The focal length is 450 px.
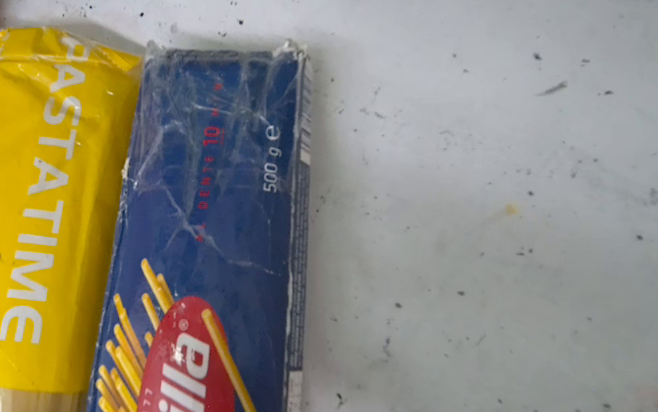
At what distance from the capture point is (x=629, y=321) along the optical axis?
195 mm

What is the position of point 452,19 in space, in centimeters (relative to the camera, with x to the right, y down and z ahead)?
(4.9, -7.5, 21.8)

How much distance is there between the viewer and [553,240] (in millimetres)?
199

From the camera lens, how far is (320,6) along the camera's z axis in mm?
216

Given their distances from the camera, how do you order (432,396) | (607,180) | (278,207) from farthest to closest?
(607,180) > (432,396) > (278,207)

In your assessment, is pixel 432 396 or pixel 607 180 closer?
pixel 432 396

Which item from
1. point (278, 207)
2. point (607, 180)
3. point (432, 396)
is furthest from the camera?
point (607, 180)

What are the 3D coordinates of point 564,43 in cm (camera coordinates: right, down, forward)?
(8.9, -6.1, 21.8)

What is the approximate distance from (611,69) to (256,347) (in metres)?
0.174

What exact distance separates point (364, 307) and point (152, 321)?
0.084 meters

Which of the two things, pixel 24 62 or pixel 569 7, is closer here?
pixel 24 62

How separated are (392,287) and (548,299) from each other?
53mm

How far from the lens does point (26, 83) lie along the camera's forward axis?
168mm

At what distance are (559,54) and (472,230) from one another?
0.255 feet

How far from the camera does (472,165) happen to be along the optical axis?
0.668ft

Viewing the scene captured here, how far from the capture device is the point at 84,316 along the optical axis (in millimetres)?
156

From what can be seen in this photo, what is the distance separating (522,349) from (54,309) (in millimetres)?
173

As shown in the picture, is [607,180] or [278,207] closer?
[278,207]

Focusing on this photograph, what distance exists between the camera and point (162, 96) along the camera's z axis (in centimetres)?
16.0

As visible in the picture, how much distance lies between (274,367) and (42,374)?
85 millimetres

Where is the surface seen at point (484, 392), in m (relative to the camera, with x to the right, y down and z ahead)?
(0.052, 0.063, 0.185)

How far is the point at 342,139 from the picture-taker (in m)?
0.203

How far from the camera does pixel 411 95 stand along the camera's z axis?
0.209 metres
